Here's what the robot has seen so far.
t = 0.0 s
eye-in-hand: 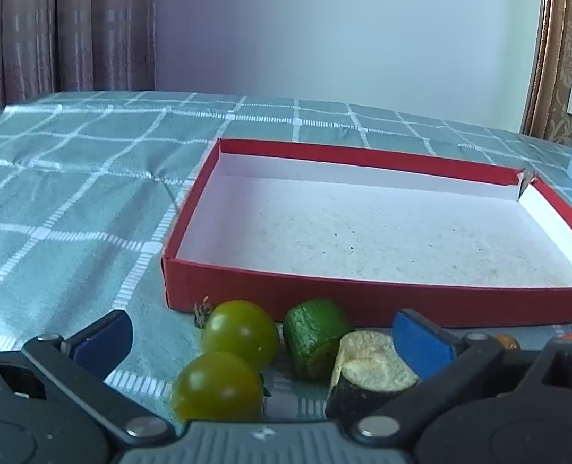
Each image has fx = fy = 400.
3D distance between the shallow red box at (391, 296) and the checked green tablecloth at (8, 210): 293mm
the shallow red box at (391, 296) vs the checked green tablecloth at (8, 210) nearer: The shallow red box
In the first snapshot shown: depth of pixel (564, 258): 284mm
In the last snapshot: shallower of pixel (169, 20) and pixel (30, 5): Pixel (30, 5)
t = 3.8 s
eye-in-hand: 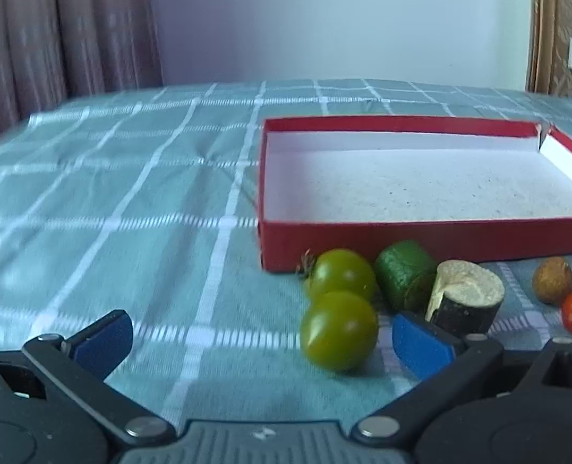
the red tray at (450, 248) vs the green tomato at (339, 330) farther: The red tray
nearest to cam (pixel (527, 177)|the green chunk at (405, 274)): The green chunk at (405, 274)
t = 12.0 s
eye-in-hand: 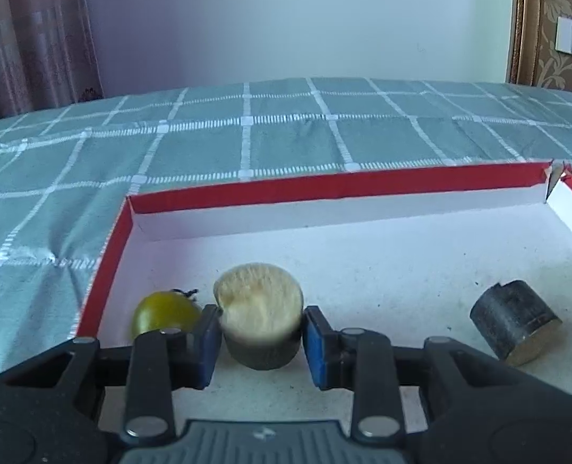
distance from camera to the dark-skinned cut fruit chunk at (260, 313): 138mm
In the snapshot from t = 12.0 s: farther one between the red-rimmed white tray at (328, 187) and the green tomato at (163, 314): The red-rimmed white tray
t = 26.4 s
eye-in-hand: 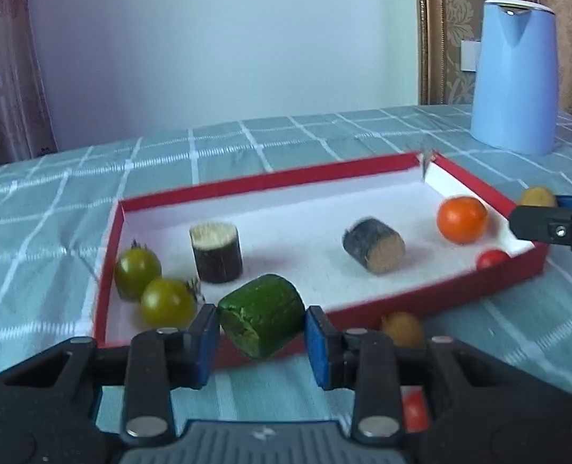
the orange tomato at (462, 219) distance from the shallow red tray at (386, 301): 127mm
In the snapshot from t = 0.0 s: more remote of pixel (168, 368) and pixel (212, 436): Pixel (168, 368)
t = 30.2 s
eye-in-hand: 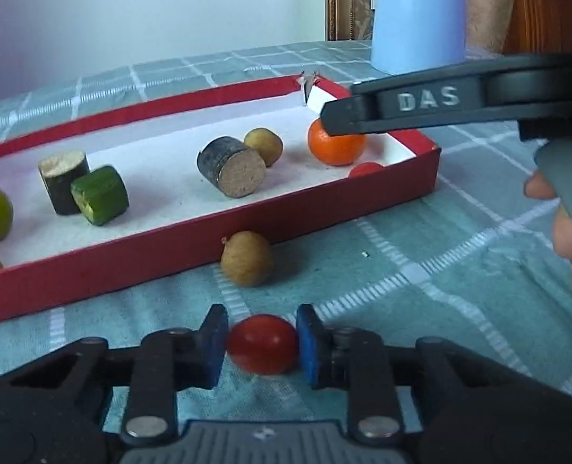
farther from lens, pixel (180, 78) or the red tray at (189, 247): Pixel (180, 78)
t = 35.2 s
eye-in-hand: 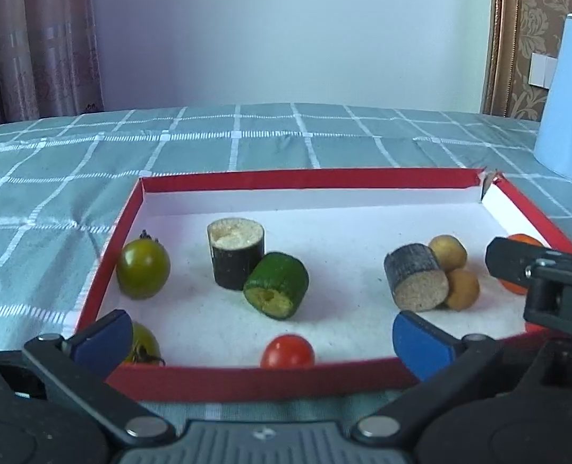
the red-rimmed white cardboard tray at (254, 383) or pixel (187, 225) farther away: Pixel (187, 225)
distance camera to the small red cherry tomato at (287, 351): 177mm
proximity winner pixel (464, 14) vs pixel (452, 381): Pixel (452, 381)
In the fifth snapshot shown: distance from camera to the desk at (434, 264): 207mm
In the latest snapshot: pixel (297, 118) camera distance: 570mm
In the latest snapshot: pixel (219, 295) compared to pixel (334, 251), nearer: Pixel (219, 295)
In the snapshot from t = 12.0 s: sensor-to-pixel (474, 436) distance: 56mm
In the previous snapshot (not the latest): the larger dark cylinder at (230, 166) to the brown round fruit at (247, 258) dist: 78mm
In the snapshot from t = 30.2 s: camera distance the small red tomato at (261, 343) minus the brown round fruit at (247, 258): -50mm
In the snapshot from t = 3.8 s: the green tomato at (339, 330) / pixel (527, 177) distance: 290mm
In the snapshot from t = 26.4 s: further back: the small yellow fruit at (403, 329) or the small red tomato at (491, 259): The small red tomato
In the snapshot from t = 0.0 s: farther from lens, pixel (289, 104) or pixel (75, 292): Pixel (289, 104)
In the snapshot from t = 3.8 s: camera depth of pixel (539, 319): 185mm
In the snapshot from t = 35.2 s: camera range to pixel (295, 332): 218mm
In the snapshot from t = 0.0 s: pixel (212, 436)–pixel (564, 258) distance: 341mm
